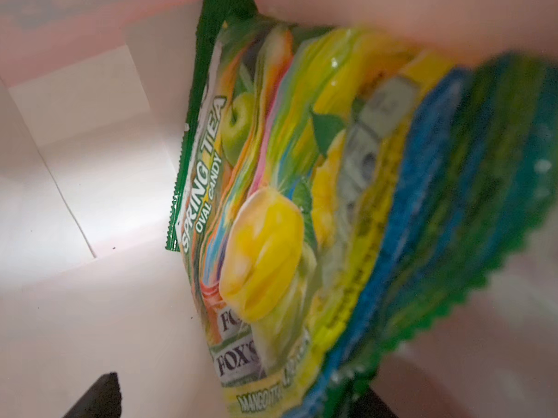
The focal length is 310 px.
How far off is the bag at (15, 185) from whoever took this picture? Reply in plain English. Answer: Relative to the camera, the bag at (15, 185) sits at a depth of 168 mm.
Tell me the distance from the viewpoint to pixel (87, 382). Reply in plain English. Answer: In camera coordinates, pixel (87, 382) has a depth of 160 mm.
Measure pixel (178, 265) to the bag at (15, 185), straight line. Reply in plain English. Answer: Straight-line distance, pixel (178, 265) to the bag at (15, 185): 111 mm.
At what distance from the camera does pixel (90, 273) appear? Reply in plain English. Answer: Seen from the camera, pixel (90, 273) lies at a depth of 193 mm.
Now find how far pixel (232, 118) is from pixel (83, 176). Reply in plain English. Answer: Taking depth into account, pixel (83, 176) and pixel (232, 118) are 124 mm apart.
